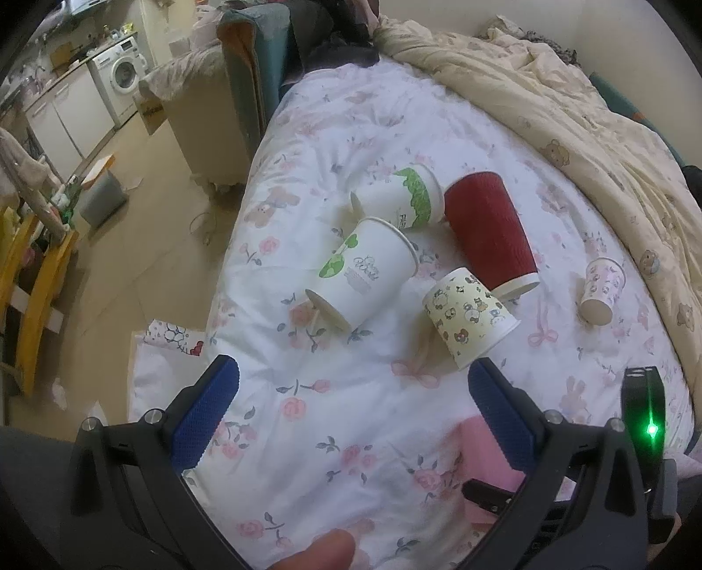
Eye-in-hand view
How much extra depth does the surface at (271, 130) have over the red cup at (489, 228) (cm)?
approx. 13.1 cm
At what distance from the camera does the surface at (425, 143) appear (cm)?
approx. 38.3 cm
camera to the surface at (242, 352) distance pls
Measure in cm.
approx. 20.9 cm
Relative to the camera, is the surface at (504, 105) farther off than the surface at (315, 244)? Write 1 for yes and 0 for no.
1
Distance, the surface at (271, 130) to the red cup at (489, 228) (cm)?
approx. 35.1 cm
Estimate how far the surface at (425, 143) lies from the surface at (315, 244) in the physical scene. Measure in cm.
approx. 26.8 cm
The surface at (275, 397): more than 9 cm from the lens or not? Write 1 for yes and 0 for no.
1
If you measured straight from the surface at (504, 105) to the surface at (409, 193) with a ruler, what would you get (cm)?
approx. 43.9 cm
